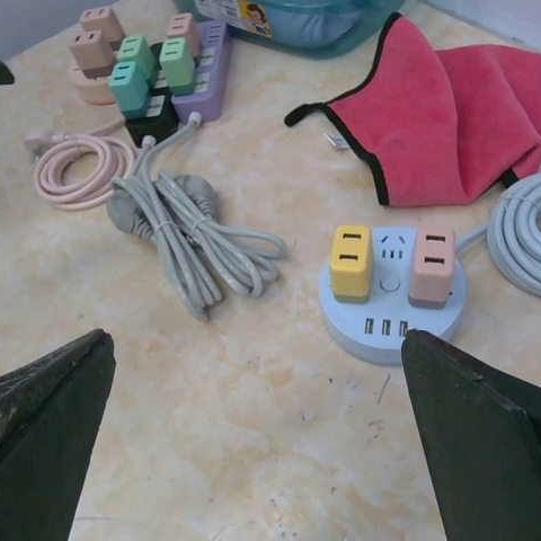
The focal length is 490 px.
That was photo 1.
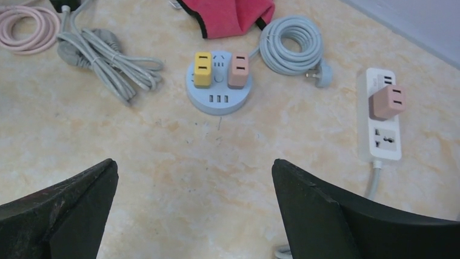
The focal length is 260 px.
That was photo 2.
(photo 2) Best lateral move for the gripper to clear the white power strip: left.
